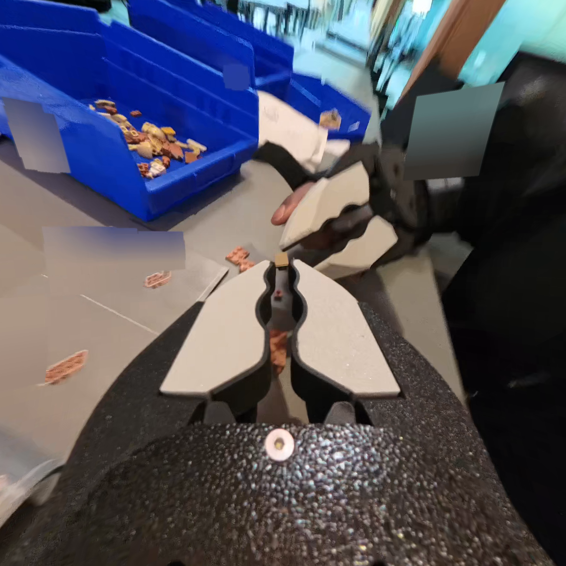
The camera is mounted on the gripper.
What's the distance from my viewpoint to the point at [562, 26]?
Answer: Around 2523 millimetres.
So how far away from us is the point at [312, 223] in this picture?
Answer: Around 146 millimetres.
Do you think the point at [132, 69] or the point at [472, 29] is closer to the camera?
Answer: The point at [132, 69].
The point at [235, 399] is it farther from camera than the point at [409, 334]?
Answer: No.
